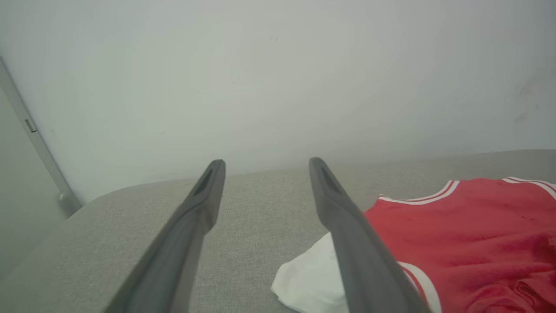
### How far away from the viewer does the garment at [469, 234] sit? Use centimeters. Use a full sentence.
The depth at the garment at [469, 234] is 23.5 cm.

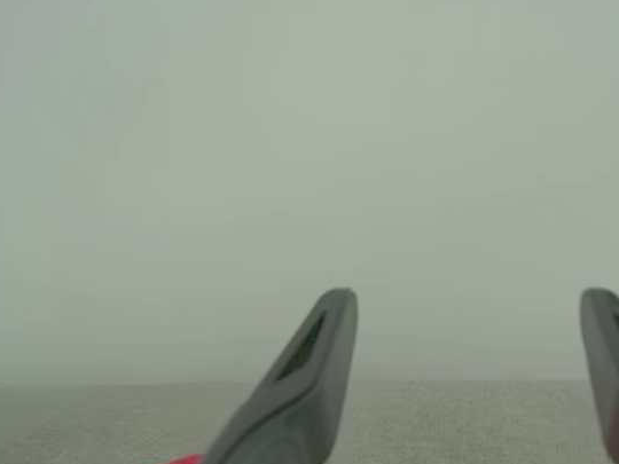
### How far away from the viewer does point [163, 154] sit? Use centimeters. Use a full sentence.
The depth at point [163, 154] is 70.6 cm.

